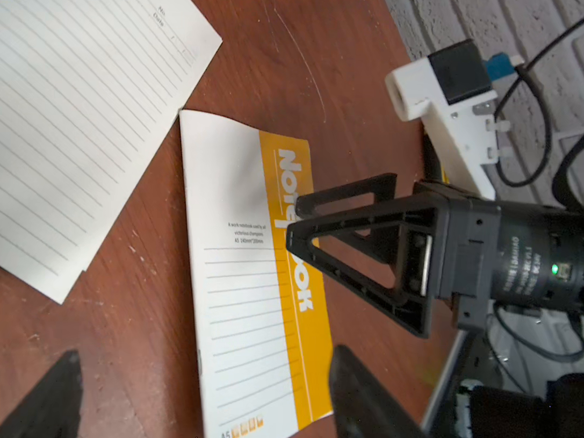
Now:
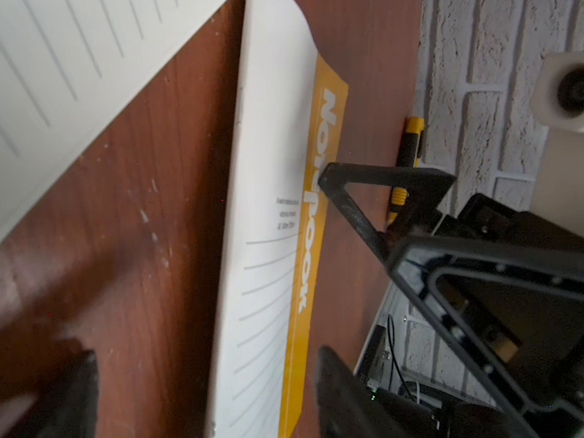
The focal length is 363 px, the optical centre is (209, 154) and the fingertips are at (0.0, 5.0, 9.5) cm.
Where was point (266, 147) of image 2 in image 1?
[210, 197]
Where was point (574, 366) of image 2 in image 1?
[416, 272]
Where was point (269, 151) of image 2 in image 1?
[214, 198]
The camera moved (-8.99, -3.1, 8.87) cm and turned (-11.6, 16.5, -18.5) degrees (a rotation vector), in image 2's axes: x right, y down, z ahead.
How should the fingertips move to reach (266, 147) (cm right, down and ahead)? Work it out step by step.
Match in image 1: (210, 197)
Lens distortion: small
With the camera's turn undone = (210, 197) rotated by (11.6, -16.5, 18.5) degrees = (102, 105)
Disparity in x = 102 − 266 = -164 px
Pixels from centre = 102 − 209 = -107 px
Depth = (focal length × move right − pixels from centre × move ahead) / disparity = (363 × (-8.99) − (-107) × 8.87) / (-164) = (-3263.37 − (-949.09)) / (-164) = -2314.28 / (-164) = 14.1 cm
Right of the camera = (x − centre x) × depth / focal length = (266 − 209) × 14.1 / 363 = 2.2 cm
Down from the camera = (y − centre y) × depth / focal length = (147 − 154) × 14.1 / 363 = -0.3 cm
Offset = (right, down, depth) − fingertips = (2.2, -0.3, 14.1) − (0.0, 5.0, 9.5) = (2.2, -5.3, 4.6) cm
Is that point where the fingertips would close? no
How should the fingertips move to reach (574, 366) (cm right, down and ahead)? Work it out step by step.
Match in image 1: (416, 272)
Lens distortion: small
With the camera's turn undone = (416, 272) rotated by (11.6, -16.5, 18.5) degrees = (260, 223)
Disparity in x = 260 − 574 = -314 px
Pixels from centre = 260 − 209 = 51 px
Depth = (focal length × move right − pixels from centre × move ahead) / disparity = (363 × (-8.99) − 51 × 8.87) / (-314) = (-3263.37 − 452.37) / (-314) = -3715.74 / (-314) = 11.8 cm
Right of the camera ≈ 12.0 cm
Down from the camera ≈ 6.5 cm
Offset = (right, down, depth) − fingertips = (12.0, 6.5, 11.8) − (0.0, 5.0, 9.5) = (12.0, 1.5, 2.3) cm
Is that point where the fingertips would close? no
